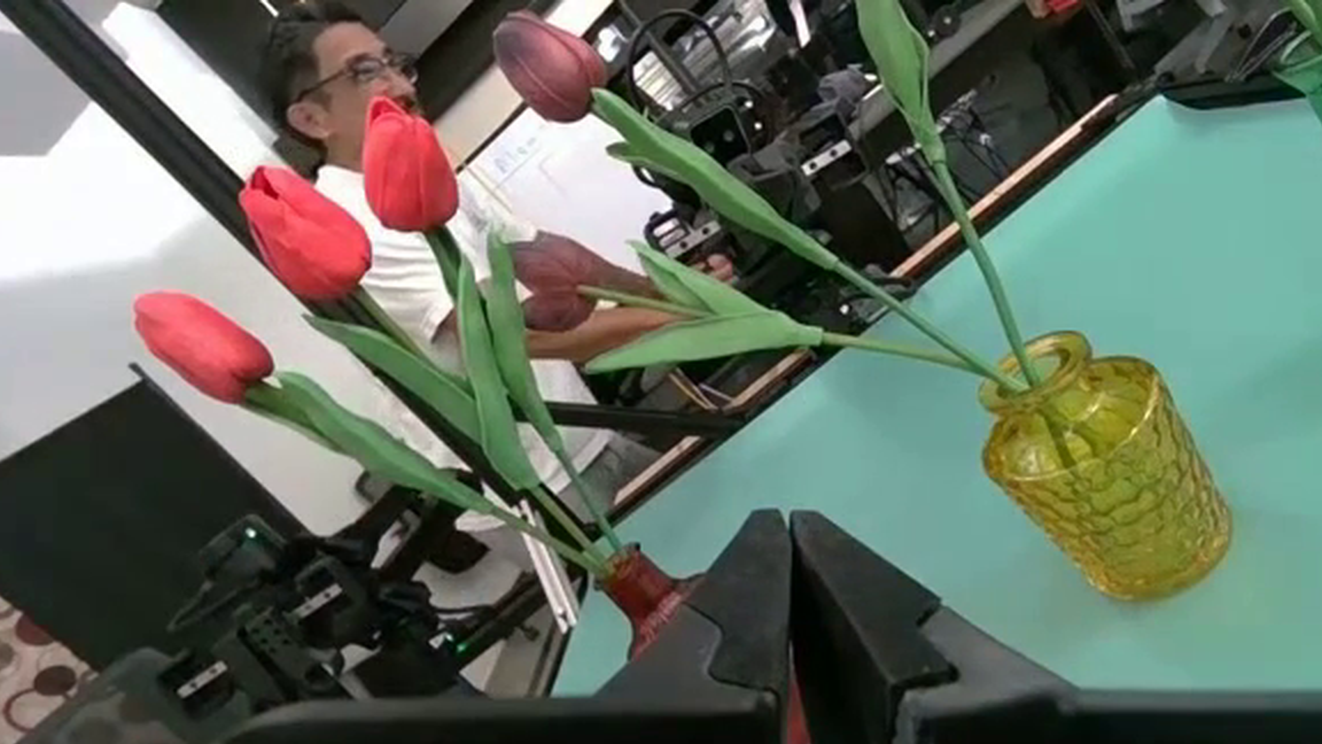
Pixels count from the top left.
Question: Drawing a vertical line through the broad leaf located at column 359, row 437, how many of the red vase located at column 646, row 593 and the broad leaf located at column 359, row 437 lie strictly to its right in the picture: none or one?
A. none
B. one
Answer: B

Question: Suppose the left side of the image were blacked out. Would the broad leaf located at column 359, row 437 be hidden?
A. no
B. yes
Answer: B

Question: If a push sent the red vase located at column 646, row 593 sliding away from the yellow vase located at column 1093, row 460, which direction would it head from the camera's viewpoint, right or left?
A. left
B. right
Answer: A

